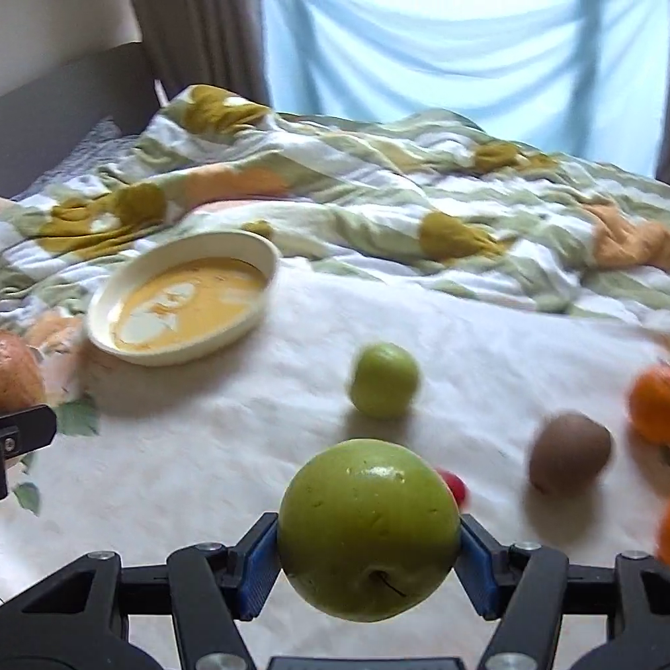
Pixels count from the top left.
The depth of the smooth large green apple @ (368, 536) is 11.2 centimeters.
Edge to edge, the smaller green apple @ (384, 380) spans 4.6 centimeters.
The 3D distance between the smaller green apple @ (384, 380) and the smooth large green apple @ (368, 536) comes to 21.9 centimeters.
